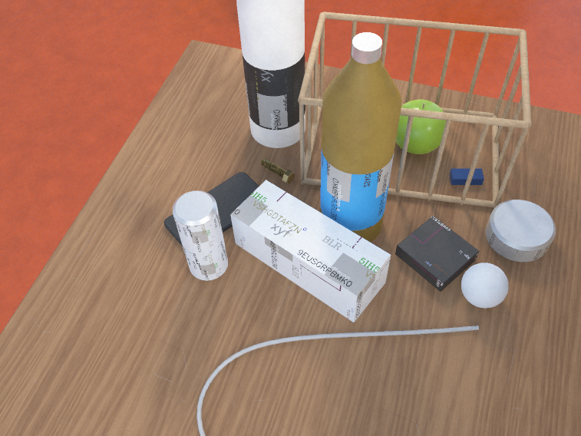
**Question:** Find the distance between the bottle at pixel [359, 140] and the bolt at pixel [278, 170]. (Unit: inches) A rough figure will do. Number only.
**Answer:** 10

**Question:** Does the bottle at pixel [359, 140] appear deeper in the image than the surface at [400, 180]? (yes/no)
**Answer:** no

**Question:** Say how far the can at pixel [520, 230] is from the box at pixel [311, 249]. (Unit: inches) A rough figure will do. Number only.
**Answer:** 11

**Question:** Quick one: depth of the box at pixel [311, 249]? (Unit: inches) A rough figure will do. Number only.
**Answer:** 30

